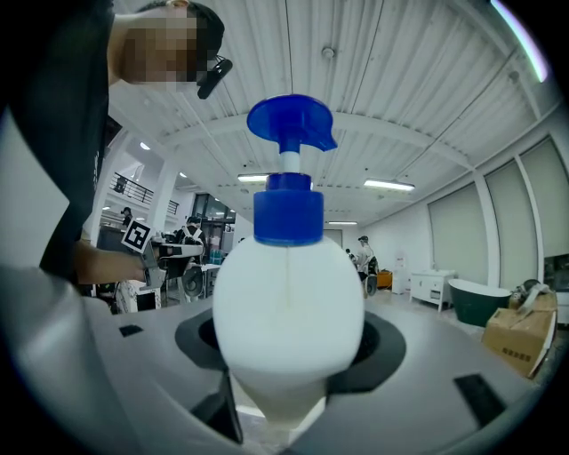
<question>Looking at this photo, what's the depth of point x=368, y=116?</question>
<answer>1.24 meters.</answer>
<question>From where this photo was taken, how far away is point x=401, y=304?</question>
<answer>2.29 meters.</answer>
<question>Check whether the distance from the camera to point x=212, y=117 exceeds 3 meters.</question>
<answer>No.</answer>
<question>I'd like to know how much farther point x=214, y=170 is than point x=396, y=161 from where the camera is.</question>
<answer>0.72 meters.</answer>
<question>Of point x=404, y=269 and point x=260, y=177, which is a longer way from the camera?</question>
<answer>Point x=404, y=269.</answer>
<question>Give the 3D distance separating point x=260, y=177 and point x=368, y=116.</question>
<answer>1.90 meters.</answer>
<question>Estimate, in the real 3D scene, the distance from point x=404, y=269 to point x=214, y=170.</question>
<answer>5.61 meters.</answer>
